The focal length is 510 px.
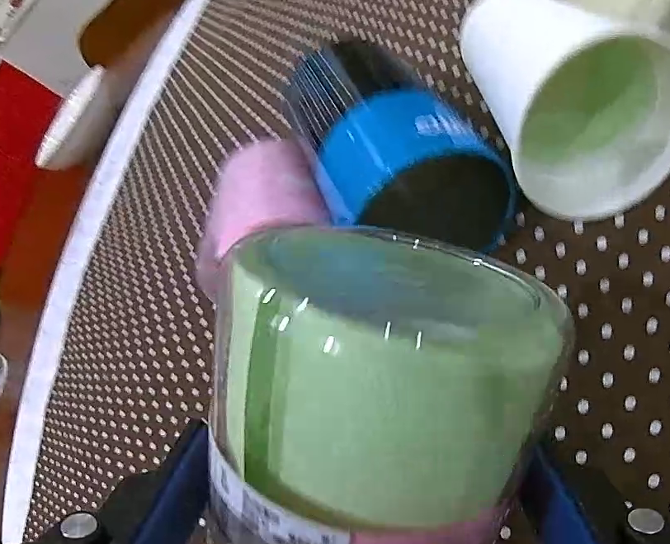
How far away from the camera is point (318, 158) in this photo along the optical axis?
0.655 feet

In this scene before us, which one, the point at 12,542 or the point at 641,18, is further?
the point at 12,542

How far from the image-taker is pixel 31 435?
412mm

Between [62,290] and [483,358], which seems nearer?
[483,358]

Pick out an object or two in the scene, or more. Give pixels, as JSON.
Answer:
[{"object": "clear cup", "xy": [359, 460]}]

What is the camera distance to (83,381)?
377 mm

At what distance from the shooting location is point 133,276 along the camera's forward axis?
1.264 ft

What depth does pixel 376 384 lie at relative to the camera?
0.070m

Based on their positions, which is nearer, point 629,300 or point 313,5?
point 629,300

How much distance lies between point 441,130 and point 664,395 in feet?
0.382

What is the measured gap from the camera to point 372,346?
2.71 inches

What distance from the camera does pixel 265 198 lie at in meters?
0.220

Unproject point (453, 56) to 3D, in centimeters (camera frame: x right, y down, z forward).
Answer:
(6.4, -12.0, 26.2)

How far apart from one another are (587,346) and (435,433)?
0.374ft

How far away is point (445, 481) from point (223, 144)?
0.354 meters

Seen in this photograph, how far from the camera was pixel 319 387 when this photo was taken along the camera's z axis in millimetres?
72

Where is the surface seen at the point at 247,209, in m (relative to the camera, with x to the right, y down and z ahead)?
(-0.038, -0.027, 0.220)
